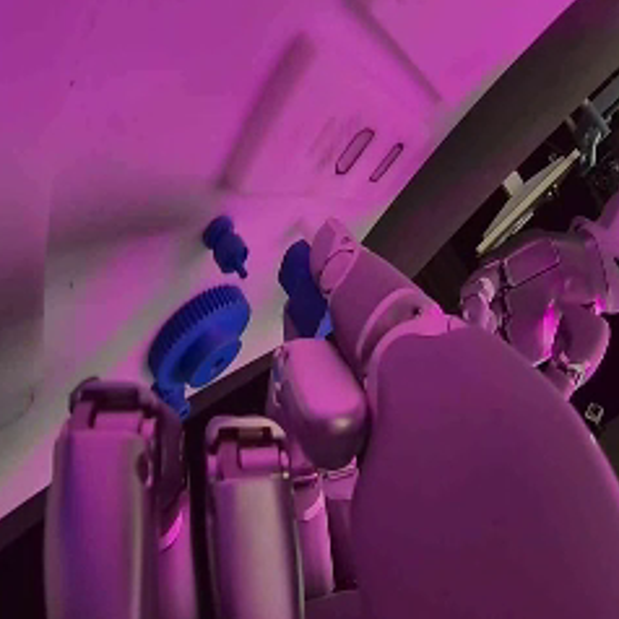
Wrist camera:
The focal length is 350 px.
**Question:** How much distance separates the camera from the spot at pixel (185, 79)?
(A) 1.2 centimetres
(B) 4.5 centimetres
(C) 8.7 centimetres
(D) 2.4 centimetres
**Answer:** C

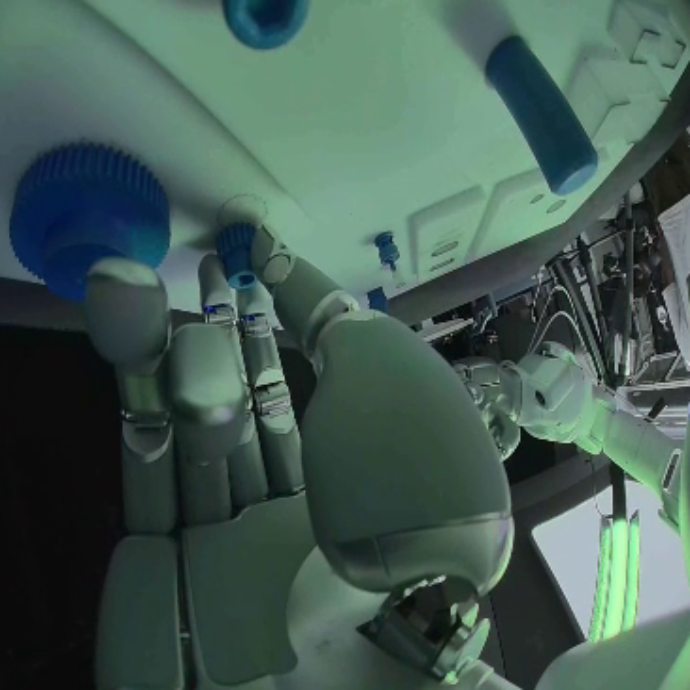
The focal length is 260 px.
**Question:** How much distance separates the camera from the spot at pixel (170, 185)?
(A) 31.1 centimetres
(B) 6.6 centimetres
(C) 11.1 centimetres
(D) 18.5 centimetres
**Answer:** B

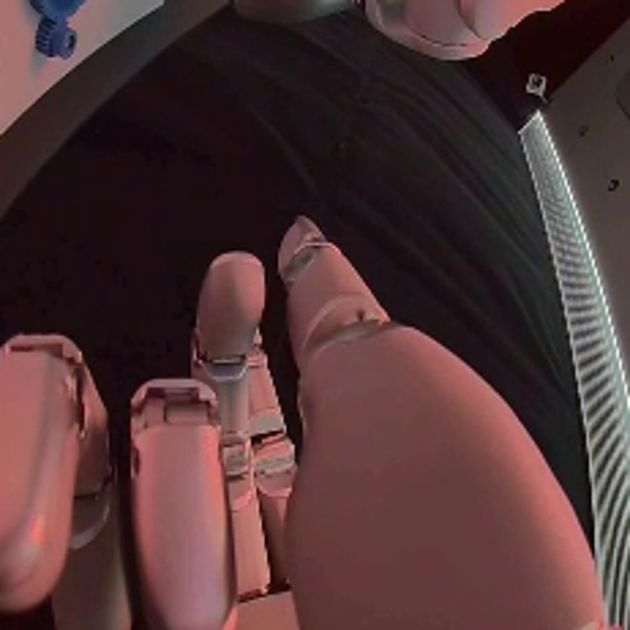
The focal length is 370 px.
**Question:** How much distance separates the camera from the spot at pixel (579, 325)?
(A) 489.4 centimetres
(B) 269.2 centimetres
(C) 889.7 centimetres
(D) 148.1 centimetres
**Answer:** D

